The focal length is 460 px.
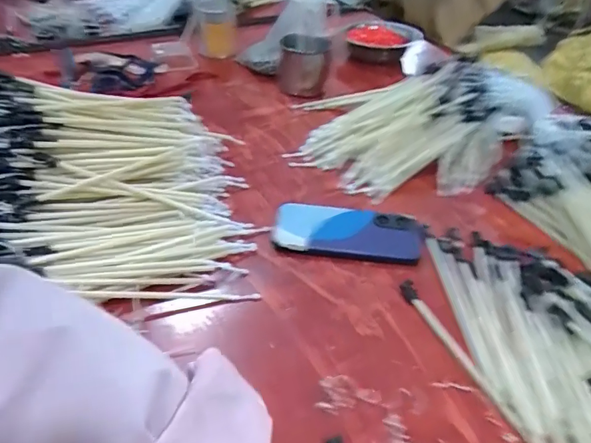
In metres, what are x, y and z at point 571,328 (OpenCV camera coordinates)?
(0.249, 0.096, 0.412)

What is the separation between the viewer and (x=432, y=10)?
1609 mm

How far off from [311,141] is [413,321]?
13.17 inches

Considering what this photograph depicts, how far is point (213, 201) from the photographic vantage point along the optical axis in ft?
1.811

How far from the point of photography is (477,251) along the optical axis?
1.693 feet

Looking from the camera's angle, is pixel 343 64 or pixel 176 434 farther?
pixel 343 64

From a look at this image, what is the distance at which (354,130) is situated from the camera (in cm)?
67.4

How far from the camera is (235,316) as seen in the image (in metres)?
0.439

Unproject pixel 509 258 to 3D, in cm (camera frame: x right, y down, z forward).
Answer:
(23.5, 4.1, 50.2)

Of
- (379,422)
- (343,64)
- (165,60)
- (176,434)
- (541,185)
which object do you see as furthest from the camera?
(343,64)

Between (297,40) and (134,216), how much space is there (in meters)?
0.520

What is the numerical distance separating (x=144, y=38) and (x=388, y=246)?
0.763 m

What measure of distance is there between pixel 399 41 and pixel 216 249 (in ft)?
2.452

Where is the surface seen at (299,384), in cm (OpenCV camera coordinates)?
(0.3, 13.7, 38.8)

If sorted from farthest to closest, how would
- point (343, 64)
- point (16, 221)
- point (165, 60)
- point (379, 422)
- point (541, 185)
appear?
point (343, 64)
point (165, 60)
point (541, 185)
point (16, 221)
point (379, 422)

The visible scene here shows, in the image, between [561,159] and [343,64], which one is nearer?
[561,159]

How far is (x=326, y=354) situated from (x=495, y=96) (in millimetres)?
500

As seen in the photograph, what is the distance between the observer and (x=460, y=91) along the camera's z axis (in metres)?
0.682

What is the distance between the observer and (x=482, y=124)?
26.10 inches

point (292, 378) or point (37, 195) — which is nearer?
point (292, 378)

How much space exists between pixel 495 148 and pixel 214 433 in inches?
24.59

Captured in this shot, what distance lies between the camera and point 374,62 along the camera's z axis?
3.259ft

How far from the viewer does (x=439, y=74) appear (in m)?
0.697
